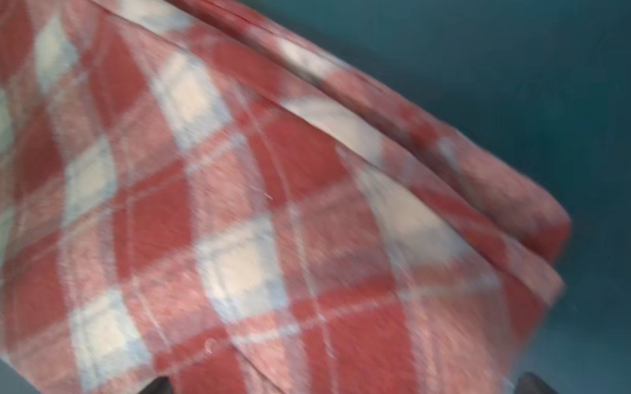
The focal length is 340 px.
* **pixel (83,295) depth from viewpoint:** 19.6 cm
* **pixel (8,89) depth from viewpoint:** 25.7 cm
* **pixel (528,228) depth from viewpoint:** 13.0 cm
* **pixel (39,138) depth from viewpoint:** 24.0 cm
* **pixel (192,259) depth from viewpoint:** 17.3 cm
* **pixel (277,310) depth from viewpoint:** 15.6 cm
